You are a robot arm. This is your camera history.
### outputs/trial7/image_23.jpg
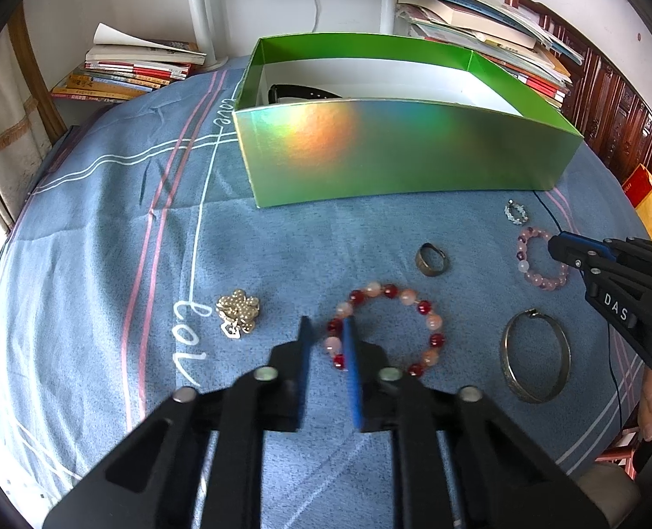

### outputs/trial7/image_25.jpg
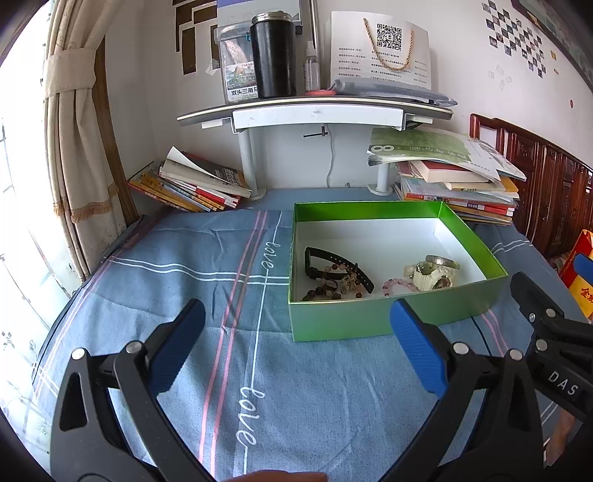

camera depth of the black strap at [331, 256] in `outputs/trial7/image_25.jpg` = 12.9in
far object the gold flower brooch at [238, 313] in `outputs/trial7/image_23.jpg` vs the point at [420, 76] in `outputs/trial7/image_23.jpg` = the point at [420, 76] in `outputs/trial7/image_23.jpg`
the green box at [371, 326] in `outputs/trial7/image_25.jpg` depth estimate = 8.9in
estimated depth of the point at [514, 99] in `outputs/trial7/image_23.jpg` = 7.7in
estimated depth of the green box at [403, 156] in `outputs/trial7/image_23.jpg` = 5.7in
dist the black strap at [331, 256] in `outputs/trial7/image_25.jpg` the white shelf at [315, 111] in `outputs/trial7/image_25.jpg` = 8.2in
